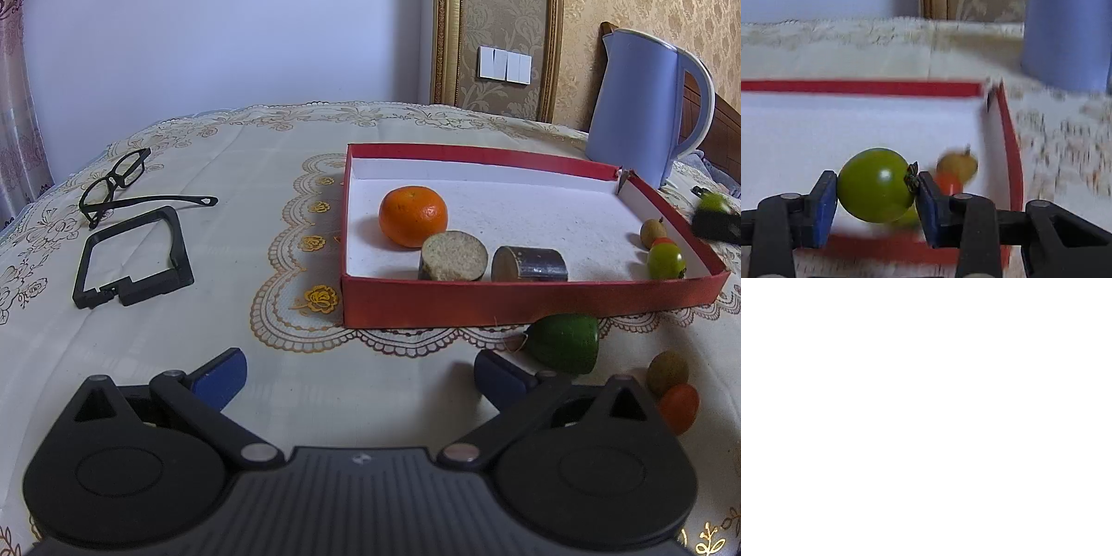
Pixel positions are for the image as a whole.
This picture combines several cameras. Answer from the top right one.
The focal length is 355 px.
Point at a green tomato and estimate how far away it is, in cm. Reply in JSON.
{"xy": [875, 184], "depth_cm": 12.9}
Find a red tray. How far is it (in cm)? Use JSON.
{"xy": [843, 87], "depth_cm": 35.2}
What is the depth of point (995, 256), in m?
0.064
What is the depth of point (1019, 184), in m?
0.202
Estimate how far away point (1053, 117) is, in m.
0.326
